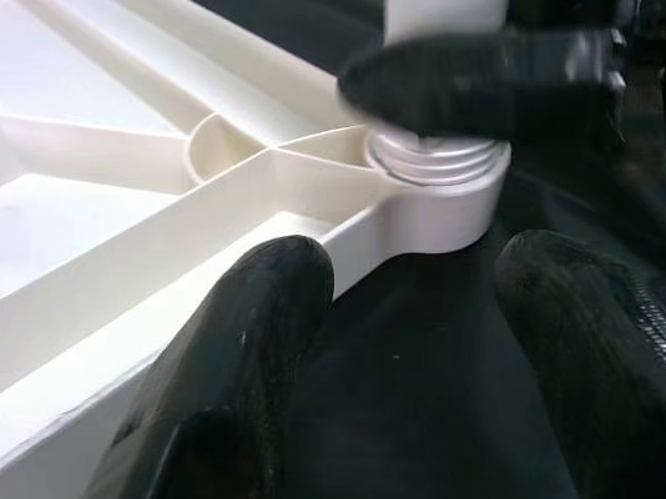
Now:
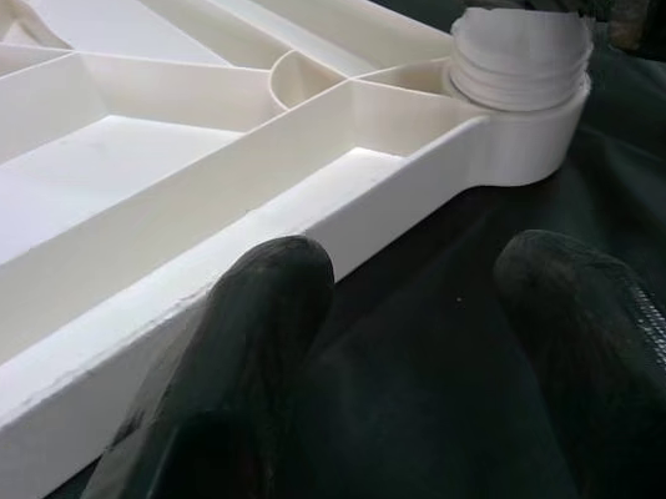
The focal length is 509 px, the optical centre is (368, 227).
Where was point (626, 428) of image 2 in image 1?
on the gripper
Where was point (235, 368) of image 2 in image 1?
on the gripper
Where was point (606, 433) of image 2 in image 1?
on the gripper
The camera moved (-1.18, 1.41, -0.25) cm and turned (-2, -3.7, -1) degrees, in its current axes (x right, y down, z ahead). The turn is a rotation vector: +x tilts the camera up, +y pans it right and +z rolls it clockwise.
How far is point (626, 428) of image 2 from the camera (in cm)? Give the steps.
Same point in image 1: it moves with the camera, so can't triangulate
Depth by eye ~ 6.1 cm
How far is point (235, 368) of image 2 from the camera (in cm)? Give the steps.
Same point in image 1: it moves with the camera, so can't triangulate
Depth by eye ~ 6.0 cm
